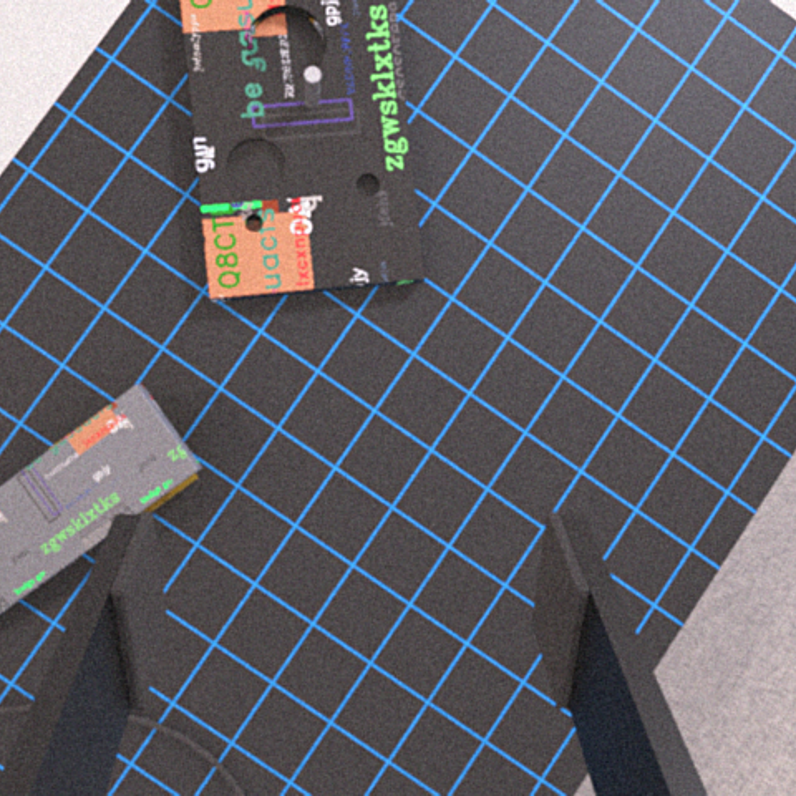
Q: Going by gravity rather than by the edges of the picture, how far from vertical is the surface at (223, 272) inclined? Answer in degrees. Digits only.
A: 90
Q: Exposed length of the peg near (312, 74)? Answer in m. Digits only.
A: 0.04
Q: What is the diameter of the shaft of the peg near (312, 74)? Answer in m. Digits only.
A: 0.01
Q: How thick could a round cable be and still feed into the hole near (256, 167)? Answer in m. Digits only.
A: 0.04
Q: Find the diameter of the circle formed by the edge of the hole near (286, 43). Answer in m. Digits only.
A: 0.05
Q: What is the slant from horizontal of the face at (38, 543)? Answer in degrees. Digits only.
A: 12
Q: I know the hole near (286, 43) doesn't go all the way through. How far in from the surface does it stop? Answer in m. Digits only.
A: 0.01
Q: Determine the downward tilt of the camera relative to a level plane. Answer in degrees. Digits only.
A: 83
